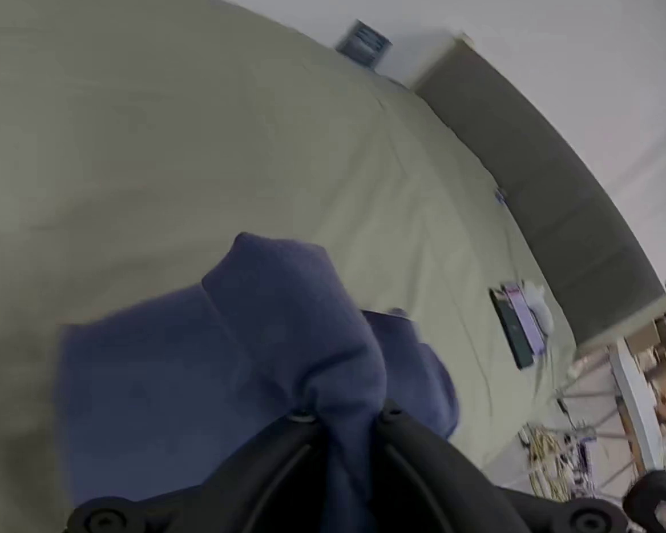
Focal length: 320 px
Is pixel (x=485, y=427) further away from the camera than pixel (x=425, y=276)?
No.
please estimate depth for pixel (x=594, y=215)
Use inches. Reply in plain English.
From the lens, pixel (x=594, y=215) is about 26.6 inches away.
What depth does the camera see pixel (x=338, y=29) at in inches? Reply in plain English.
The photo places pixel (x=338, y=29) at a depth of 36.7 inches.
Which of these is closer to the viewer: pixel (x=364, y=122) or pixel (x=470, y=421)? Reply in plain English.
When pixel (x=364, y=122) and pixel (x=470, y=421) are compared by distance to the camera, the closer is pixel (x=470, y=421).
